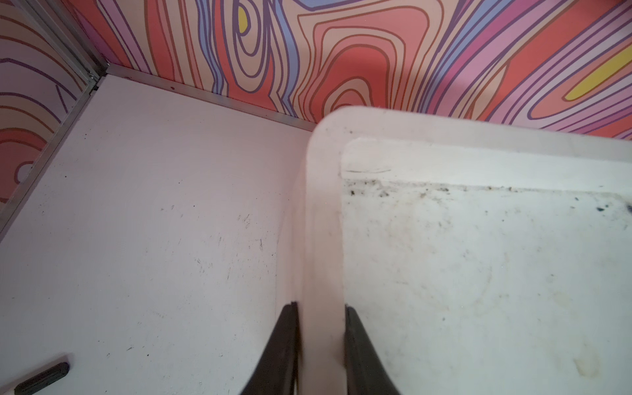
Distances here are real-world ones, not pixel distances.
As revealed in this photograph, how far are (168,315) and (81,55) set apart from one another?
409mm

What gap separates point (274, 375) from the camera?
0.060 metres

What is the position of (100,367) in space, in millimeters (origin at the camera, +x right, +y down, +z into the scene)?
(-251, 188, 255)

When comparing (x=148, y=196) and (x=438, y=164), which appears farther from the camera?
(x=148, y=196)

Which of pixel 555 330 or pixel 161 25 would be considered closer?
pixel 555 330

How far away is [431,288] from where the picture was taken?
11.0 cm

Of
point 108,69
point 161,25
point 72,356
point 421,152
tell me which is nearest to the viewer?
point 421,152

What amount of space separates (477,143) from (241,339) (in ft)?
1.076

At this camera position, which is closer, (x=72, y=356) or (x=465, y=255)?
(x=465, y=255)

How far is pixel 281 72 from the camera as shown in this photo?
359 millimetres

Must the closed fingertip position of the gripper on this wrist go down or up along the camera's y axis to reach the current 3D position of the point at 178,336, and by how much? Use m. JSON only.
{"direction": "down", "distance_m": 0.119}

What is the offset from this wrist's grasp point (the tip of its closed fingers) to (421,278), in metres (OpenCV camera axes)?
(0.052, -0.011, 0.015)

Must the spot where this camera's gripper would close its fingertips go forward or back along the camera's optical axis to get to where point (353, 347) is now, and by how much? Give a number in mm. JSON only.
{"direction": "back", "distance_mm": 25}

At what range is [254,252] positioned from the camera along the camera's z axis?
0.330 meters

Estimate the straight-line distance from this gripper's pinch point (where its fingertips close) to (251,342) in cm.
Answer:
25.5

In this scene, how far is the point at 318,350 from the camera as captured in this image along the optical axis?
72 millimetres

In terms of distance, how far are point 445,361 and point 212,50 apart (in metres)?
0.434

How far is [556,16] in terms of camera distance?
25.0 centimetres

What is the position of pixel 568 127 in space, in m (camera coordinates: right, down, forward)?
(0.424, -0.104, 0.372)

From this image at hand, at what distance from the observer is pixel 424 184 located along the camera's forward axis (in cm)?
12.7

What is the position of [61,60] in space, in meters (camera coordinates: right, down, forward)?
(-0.411, -0.200, 0.354)

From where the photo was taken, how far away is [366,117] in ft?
0.322

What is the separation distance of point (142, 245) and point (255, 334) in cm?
19.2

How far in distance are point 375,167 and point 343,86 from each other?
0.296 m

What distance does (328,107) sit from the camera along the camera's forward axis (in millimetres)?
407

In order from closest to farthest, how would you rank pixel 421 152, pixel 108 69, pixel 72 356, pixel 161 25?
pixel 421 152
pixel 72 356
pixel 161 25
pixel 108 69

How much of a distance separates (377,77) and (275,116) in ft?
0.641
